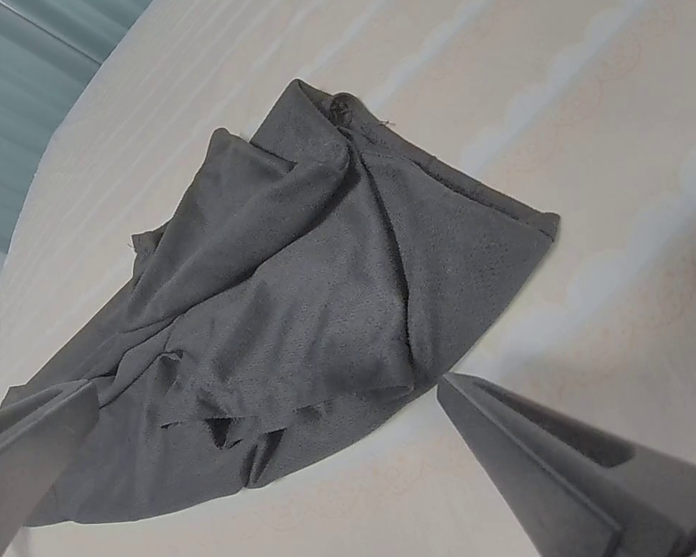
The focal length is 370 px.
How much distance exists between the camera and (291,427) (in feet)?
0.569

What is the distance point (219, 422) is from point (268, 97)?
0.243 m

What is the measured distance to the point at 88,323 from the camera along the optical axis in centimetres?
32.8

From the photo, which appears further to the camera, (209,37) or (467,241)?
(209,37)

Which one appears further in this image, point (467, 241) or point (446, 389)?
point (467, 241)

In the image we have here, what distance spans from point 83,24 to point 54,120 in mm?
549

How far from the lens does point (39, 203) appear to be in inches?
30.82

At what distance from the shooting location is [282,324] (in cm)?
18.7

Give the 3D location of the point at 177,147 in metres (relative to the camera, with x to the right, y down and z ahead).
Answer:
(-0.178, -0.135, 0.347)

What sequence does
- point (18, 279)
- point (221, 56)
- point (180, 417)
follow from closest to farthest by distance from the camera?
point (180, 417)
point (221, 56)
point (18, 279)

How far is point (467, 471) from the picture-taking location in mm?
133

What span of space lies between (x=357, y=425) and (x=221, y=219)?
0.509 ft

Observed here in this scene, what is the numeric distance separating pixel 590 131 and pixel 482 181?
51 mm

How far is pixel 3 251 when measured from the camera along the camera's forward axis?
186.4 centimetres

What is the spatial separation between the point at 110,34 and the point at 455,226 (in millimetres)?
1710

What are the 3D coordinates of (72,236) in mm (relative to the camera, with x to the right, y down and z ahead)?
(-424, -49, 477)

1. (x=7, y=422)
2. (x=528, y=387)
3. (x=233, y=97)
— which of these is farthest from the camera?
(x=233, y=97)

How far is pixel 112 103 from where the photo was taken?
61.5 centimetres

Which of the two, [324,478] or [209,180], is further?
[209,180]

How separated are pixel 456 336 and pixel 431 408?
0.095ft

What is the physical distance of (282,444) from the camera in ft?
0.573

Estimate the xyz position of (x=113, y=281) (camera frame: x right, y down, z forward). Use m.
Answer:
(-0.236, 0.011, 0.336)

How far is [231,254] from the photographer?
21.6cm
